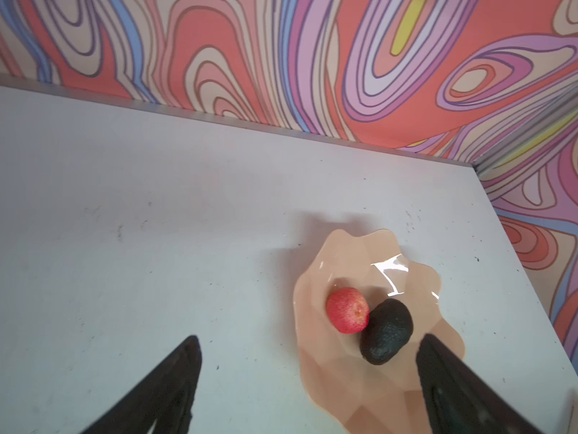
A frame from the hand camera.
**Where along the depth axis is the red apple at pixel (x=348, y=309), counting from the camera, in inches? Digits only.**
12.3

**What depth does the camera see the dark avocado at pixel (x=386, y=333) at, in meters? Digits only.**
0.310

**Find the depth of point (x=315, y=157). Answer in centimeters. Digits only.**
48.9

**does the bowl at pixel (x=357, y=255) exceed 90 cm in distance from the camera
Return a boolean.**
false

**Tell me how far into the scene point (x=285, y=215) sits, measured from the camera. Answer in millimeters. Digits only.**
410

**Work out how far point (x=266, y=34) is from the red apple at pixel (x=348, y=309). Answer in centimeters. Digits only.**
39.8

